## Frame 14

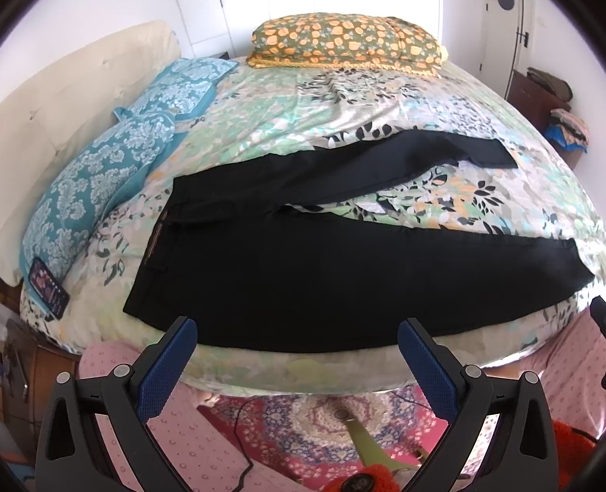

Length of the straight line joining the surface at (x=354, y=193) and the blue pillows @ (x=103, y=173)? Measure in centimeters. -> Looks like 65.9 cm.
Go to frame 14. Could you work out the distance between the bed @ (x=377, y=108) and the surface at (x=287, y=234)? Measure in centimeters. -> They're about 53.7 cm apart.
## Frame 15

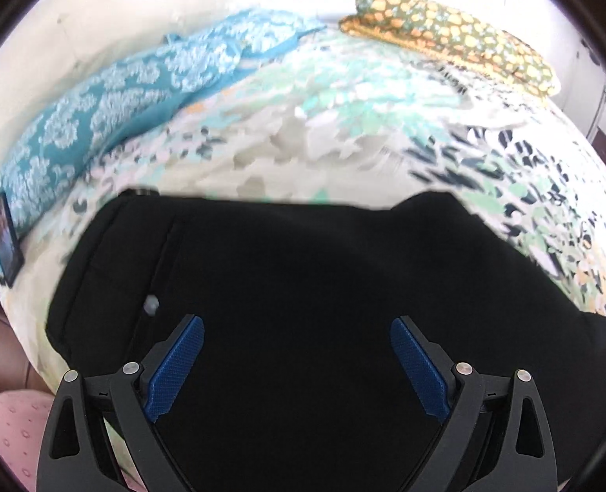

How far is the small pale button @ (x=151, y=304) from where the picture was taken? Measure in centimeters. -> Estimated at 12.5 cm.
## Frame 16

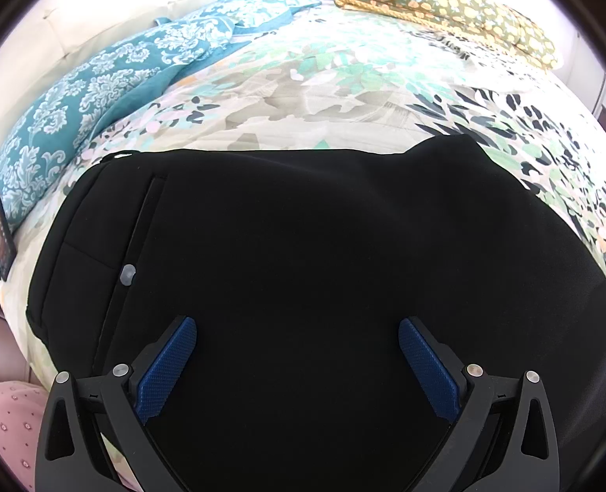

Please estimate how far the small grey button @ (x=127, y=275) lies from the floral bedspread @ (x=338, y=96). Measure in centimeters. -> They're about 26.1 cm apart.
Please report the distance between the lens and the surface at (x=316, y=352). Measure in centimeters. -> Estimated at 9.3 cm.
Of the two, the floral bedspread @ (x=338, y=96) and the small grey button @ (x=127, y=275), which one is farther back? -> Probably the floral bedspread.
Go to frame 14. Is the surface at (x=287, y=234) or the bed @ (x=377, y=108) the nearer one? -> The surface at (x=287, y=234), I think.
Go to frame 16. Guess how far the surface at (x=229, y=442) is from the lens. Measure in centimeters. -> The depth is 7.6 cm.
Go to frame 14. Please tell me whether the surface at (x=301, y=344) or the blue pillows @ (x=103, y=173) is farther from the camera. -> The blue pillows @ (x=103, y=173) is more distant.
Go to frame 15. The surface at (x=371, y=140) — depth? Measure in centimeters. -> It's about 27.4 cm away.
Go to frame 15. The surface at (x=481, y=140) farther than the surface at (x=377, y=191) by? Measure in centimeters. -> Depth difference is 7.0 cm.
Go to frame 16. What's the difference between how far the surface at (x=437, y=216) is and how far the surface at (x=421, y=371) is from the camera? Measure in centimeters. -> Just about 3.9 cm.
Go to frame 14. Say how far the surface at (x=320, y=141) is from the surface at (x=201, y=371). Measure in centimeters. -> It's about 54.5 cm.
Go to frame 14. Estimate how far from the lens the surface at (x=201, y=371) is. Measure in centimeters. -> Around 28.0 cm.
